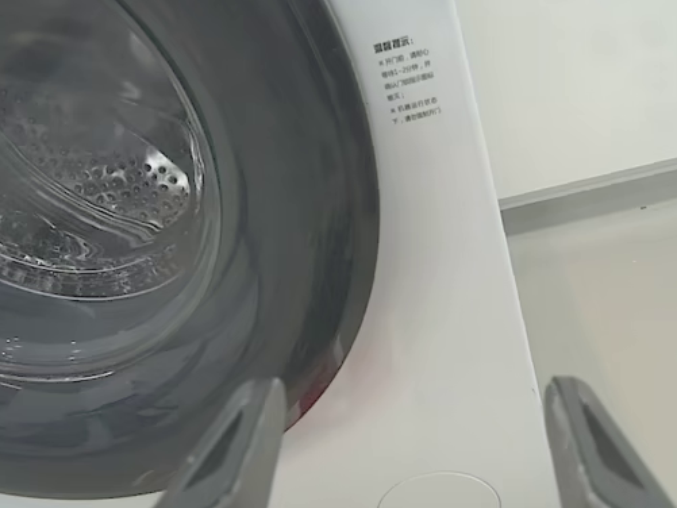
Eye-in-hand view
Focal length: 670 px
[INFO] camera range to pixel (395, 149): 0.398 meters.
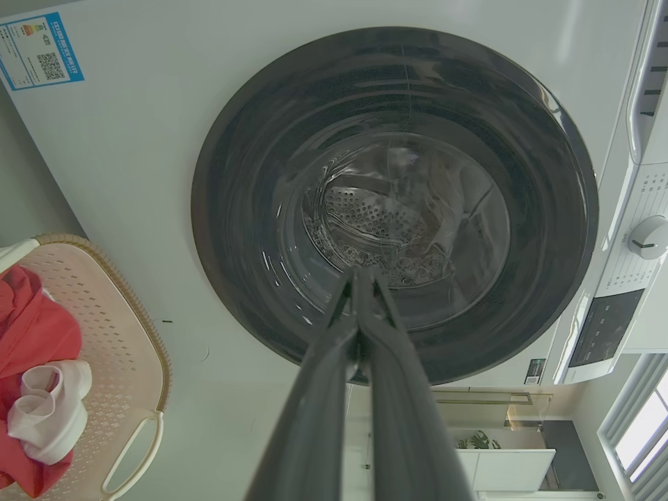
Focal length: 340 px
[INFO] camera range to pixel (209, 374): 0.594 meters.
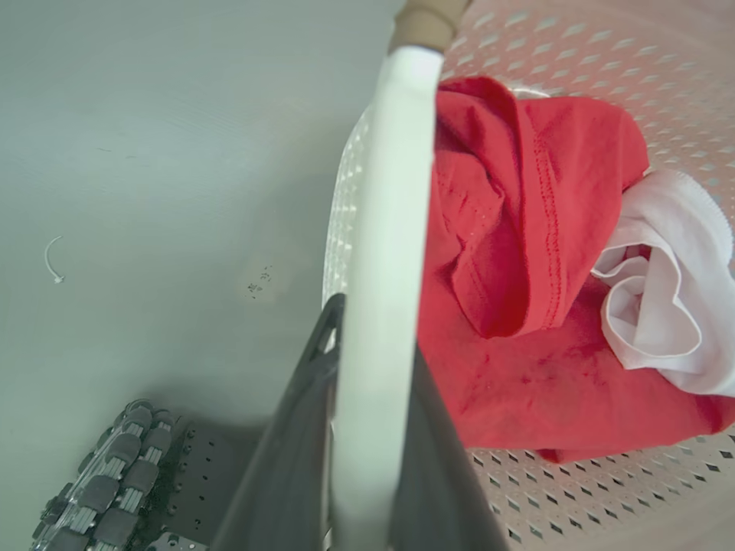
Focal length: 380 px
[INFO] camera range to pixel (66, 326): 0.363 meters.
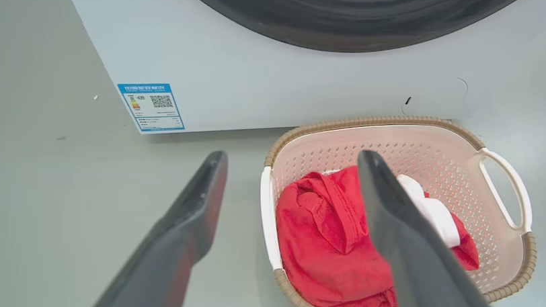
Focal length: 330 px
[INFO] camera range to pixel (497, 220): 0.371 meters.
